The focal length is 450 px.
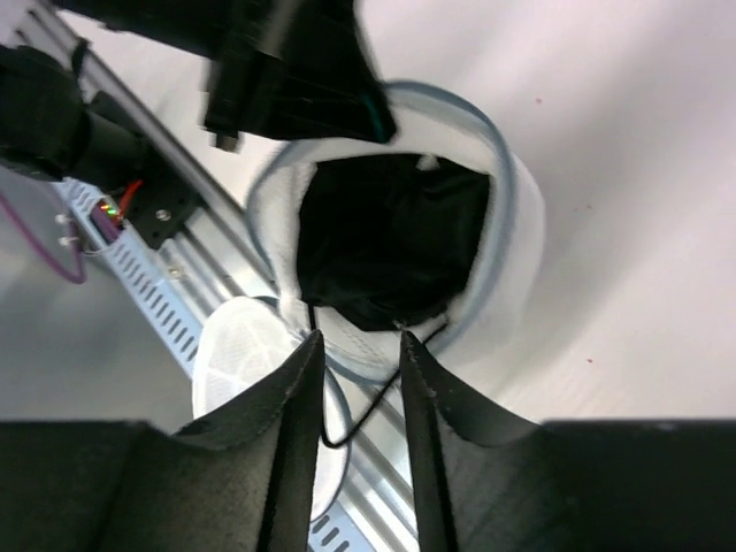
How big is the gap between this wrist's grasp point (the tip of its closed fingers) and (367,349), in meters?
0.096

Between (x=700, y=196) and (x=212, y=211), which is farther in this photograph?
(x=212, y=211)

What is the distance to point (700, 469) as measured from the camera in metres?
0.032

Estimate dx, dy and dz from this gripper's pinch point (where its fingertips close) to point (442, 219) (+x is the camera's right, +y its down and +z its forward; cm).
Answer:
(4.4, -5.3, 10.0)

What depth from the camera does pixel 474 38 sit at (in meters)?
0.336

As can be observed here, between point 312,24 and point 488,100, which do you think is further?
point 488,100

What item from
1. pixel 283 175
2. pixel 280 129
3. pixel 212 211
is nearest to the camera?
pixel 280 129

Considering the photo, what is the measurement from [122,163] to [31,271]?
0.190 m

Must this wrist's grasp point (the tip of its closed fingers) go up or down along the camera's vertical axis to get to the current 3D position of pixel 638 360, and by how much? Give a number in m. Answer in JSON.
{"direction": "down", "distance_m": 0.029}

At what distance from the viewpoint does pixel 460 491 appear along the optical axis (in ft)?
0.177

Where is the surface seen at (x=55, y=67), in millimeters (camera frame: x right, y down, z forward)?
(-233, -158, 334)

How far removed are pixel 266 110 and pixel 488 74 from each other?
208 mm

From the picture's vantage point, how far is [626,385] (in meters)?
0.269

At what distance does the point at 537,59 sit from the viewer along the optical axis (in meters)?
0.316

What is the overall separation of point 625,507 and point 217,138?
18.2 centimetres

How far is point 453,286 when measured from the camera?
0.785 ft

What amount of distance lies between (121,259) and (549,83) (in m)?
0.405

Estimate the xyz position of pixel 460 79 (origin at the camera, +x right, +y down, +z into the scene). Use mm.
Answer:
(71, -148, 335)

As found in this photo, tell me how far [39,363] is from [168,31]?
0.445m

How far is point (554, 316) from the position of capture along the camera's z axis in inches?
11.38

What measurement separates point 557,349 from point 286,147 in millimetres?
207

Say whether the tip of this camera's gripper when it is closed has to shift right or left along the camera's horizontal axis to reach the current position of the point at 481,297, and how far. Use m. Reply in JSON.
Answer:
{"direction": "right", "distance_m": 0.053}

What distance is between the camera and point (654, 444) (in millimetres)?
33

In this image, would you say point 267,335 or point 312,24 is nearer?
point 312,24

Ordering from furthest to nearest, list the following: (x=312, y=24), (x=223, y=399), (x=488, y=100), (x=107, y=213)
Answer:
(x=107, y=213), (x=223, y=399), (x=488, y=100), (x=312, y=24)

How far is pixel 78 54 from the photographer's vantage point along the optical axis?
1.487 ft

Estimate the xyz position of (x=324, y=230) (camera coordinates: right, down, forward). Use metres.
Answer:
(-0.024, -0.027, 0.263)
